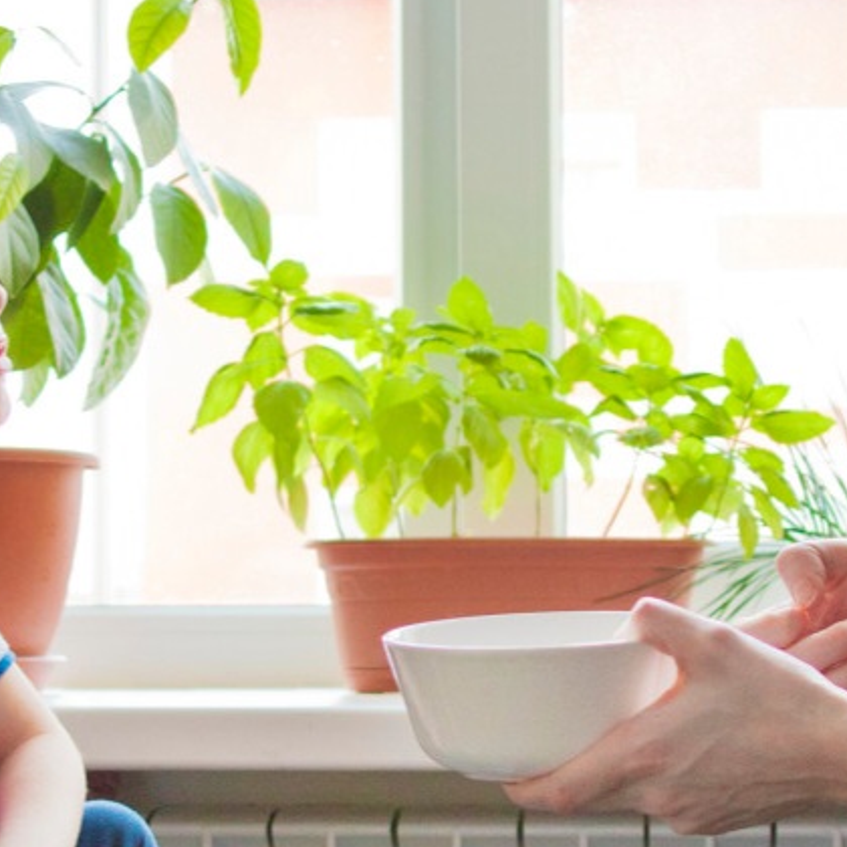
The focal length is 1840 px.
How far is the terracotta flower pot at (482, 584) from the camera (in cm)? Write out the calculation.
Opposite edges: (331, 613), (685, 596)
True size ≈ 30.2 cm
Apparent size = √((685 - 331)² + (613 - 596)²) = 354 px
Depth = focal length × true size / apparent size = 1840 × 30.2 / 354 = 157.0 cm
